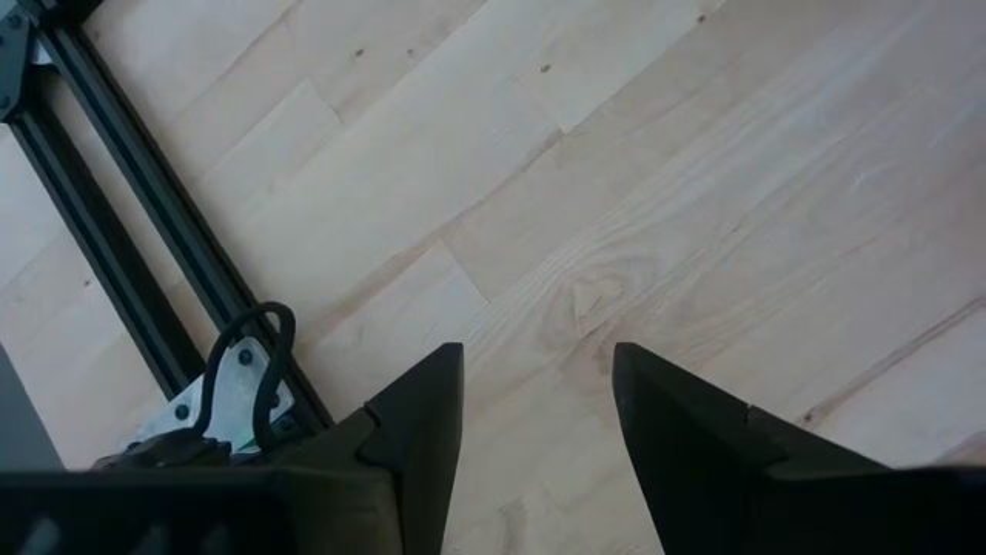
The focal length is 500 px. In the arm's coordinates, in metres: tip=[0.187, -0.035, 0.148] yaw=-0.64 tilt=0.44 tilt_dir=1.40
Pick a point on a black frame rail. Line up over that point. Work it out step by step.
Black frame rail: pixel (46, 45)
Where the gripper would land: (579, 329)
Gap right in the image ~ -0.357 m
Gap up in the image ~ 0.190 m
Image right, in the arm's axes = (cos(yaw), sin(yaw)) = (cos(-0.64), sin(-0.64)) = (0.802, -0.597)
Image up, in the arm's axes = (-sin(yaw), cos(yaw)) = (0.597, 0.802)
Move = gap right * image right + gap up * image up = -0.357 * (0.802, -0.597) + 0.190 * (0.597, 0.802) = (-0.173, 0.366) m
Goal = tip + move = (0.187, -0.035) + (-0.173, 0.366) = (0.014, 0.331) m
Length of the move = sqrt((-0.173)**2 + 0.366**2) = 0.405 m
Lined up before the move (within 0.02 m)? 0.405 >= 0.02, so no
